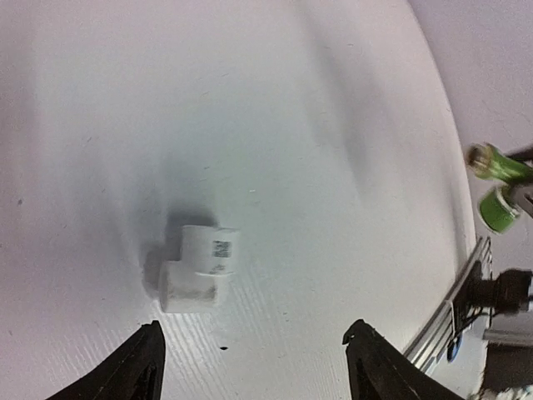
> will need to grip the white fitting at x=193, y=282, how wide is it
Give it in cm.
4.1 cm
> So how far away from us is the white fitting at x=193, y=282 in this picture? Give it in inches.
6.1 in
